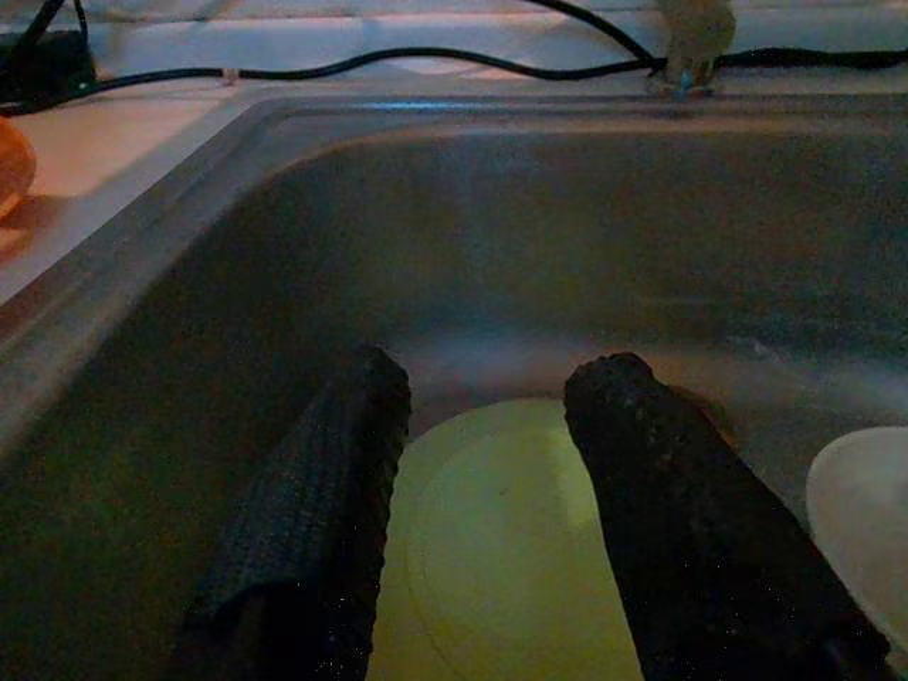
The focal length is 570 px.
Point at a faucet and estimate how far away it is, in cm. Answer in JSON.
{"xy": [701, 24], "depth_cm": 29.3}
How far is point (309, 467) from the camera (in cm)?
6.7
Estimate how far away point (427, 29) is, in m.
0.37
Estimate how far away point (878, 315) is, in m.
0.35
